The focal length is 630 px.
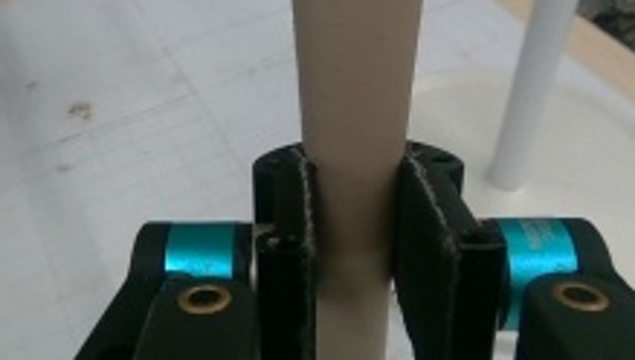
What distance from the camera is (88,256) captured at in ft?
1.16

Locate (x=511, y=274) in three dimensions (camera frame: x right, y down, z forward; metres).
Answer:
(0.023, 0.011, 0.076)

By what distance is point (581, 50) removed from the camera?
48.3cm

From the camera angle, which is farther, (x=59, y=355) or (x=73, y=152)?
(x=73, y=152)

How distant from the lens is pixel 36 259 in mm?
352

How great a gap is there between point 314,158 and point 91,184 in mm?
332

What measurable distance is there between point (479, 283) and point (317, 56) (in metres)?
0.04

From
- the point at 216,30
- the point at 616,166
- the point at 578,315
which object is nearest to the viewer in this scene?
the point at 578,315

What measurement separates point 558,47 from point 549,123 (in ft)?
0.38

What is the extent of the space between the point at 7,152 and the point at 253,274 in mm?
393

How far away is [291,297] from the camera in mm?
71

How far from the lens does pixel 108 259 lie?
352 mm

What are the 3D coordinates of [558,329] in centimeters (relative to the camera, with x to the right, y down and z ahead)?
(2.3, 1.4, 6.1)

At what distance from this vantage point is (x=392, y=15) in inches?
3.09

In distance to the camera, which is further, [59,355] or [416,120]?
[416,120]

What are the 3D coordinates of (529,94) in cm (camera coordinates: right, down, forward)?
(10.6, -4.3, 32.1)

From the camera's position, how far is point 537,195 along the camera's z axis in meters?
0.37

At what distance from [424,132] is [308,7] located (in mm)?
333

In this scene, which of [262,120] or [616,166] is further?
[262,120]

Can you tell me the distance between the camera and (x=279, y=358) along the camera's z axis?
2.87 inches

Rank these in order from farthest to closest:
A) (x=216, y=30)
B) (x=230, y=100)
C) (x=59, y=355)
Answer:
(x=216, y=30) → (x=230, y=100) → (x=59, y=355)

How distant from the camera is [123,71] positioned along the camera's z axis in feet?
1.54

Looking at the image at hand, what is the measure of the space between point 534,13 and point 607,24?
150.2 centimetres
